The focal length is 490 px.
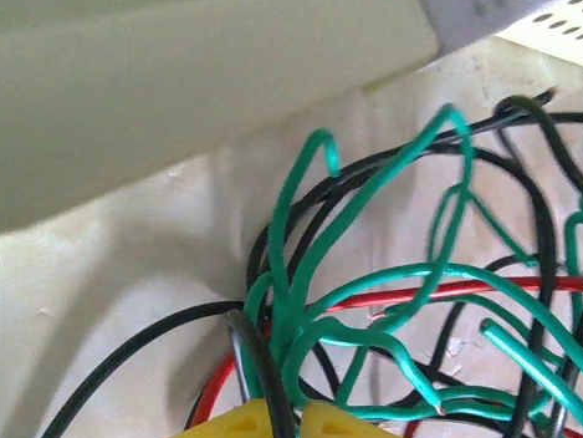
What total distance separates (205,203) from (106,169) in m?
0.027

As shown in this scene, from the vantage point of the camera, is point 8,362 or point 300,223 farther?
point 300,223

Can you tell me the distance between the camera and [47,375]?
97 mm

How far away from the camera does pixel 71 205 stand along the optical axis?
0.355ft

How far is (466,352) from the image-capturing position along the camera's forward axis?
0.582 ft

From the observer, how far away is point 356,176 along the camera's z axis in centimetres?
14.8

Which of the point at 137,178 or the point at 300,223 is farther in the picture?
the point at 300,223

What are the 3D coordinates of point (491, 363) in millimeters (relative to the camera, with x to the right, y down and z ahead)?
(77, 55, 184)

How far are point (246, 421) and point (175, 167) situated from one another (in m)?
0.069

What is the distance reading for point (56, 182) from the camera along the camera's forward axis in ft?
0.346

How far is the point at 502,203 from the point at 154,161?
15.8 centimetres

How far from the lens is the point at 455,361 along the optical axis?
0.565ft

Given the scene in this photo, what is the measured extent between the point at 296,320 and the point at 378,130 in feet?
0.303

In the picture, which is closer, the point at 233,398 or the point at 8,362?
the point at 8,362

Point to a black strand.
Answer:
(265,365)

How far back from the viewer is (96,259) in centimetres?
10.8

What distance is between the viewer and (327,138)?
152 mm

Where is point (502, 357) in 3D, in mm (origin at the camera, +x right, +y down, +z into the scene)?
(83, 55, 189)
